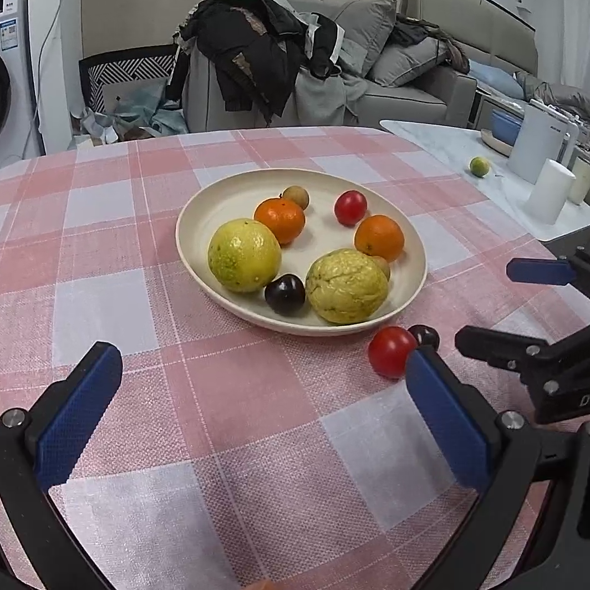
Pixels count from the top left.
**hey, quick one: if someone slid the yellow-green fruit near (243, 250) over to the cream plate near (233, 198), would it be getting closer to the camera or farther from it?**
Farther.

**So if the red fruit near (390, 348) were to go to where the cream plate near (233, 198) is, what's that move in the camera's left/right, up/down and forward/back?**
Left: 100mm, then up: 103mm, then forward: 133mm.

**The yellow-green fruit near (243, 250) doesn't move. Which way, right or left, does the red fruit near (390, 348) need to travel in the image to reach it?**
Left.

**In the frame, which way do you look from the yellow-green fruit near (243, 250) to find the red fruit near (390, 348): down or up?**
Down.

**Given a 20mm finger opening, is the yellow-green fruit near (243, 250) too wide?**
Yep.

